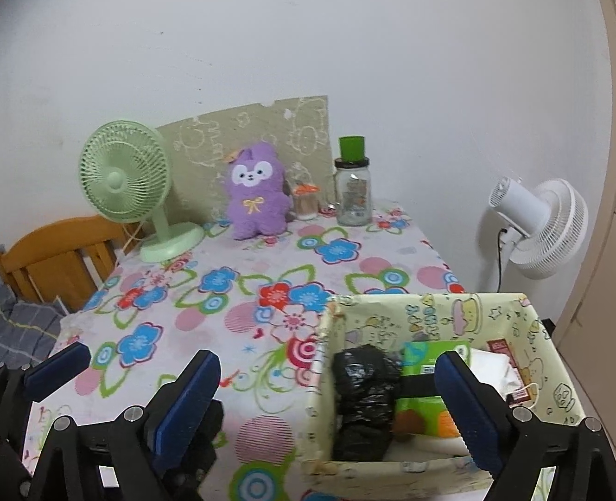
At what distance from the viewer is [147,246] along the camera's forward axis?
24.52 inches

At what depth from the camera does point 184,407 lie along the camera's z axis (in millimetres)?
75

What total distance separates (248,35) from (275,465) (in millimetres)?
790

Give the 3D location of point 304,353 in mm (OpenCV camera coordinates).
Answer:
(-5, 123, 327)

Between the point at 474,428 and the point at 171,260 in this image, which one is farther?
the point at 171,260

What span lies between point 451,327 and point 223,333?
290 millimetres

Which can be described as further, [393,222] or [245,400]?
[393,222]

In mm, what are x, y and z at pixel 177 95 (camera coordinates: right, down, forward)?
(-333, -397, 593)

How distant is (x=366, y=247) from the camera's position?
0.53 m

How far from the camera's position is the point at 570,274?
2.849ft

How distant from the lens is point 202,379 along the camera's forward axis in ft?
0.30

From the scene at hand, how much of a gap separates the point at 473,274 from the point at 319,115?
0.71 m

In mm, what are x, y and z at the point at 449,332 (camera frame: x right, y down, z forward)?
(136, 78, 243)

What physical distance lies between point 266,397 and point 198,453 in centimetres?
21.6

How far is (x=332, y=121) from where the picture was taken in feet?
2.12

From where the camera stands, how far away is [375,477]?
0.375 ft

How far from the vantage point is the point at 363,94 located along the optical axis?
613mm

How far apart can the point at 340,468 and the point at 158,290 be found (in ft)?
1.58

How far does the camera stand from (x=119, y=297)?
484mm

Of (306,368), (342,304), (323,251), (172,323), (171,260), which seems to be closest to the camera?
(342,304)

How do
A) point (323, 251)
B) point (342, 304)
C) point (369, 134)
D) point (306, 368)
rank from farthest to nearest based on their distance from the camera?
point (369, 134)
point (323, 251)
point (306, 368)
point (342, 304)

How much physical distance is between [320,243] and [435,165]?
1.330 ft

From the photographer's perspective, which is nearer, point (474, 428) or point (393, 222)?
point (474, 428)
